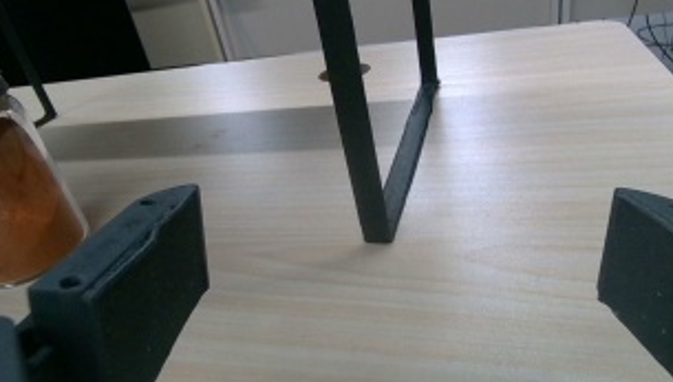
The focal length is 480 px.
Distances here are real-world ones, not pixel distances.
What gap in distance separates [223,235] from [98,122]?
27.6cm

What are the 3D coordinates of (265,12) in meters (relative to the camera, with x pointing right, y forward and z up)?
(-0.223, 1.513, 0.567)

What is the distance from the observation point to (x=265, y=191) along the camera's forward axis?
259mm

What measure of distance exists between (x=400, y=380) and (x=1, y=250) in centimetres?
17.2

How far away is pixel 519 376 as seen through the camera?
0.426 feet

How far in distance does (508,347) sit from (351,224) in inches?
3.59

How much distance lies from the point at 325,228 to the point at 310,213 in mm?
17

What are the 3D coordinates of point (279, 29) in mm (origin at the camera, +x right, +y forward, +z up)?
(-183, 1535, 518)

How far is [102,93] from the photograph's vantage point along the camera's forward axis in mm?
522

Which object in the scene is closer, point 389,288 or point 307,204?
point 389,288

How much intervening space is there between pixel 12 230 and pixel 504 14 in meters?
1.410

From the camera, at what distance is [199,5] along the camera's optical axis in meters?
1.532

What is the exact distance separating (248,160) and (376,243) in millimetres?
129

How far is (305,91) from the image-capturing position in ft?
1.285

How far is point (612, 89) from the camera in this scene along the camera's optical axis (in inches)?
10.87

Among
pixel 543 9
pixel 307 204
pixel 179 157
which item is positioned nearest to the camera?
pixel 307 204

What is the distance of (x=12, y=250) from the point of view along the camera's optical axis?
20.5 centimetres

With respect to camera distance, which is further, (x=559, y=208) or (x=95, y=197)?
(x=95, y=197)

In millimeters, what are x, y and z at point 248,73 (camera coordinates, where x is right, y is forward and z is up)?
(-87, 478, 116)

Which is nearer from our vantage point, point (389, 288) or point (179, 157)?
point (389, 288)

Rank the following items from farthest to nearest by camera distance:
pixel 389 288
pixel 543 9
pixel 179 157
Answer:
pixel 543 9 → pixel 179 157 → pixel 389 288

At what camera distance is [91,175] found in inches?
13.02

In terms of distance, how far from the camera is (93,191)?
307mm
